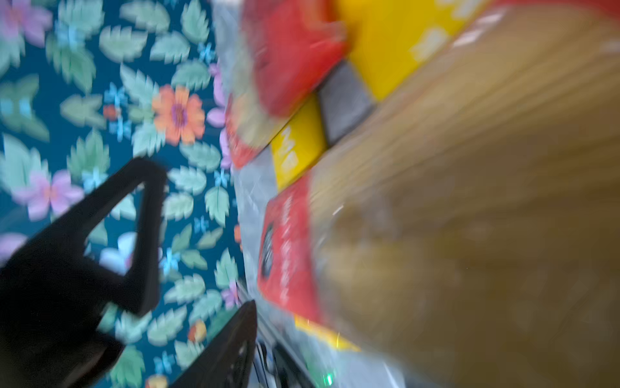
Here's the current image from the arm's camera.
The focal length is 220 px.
From the lens, pixel (x=238, y=299) is about 20.1 in away.
In camera coordinates, pixel (x=108, y=50) has a depth of 14.8 in.
Seen from the camera, pixel (x=109, y=259) lies at a depth of 15.1 in.
The distance from the camera to pixel (x=250, y=257) comes out to 15.7 in.
The camera depth at pixel (x=232, y=290) is 19.9 in.
Measured point to point, pixel (x=299, y=154) and pixel (x=250, y=257) are 11.4 in apart.
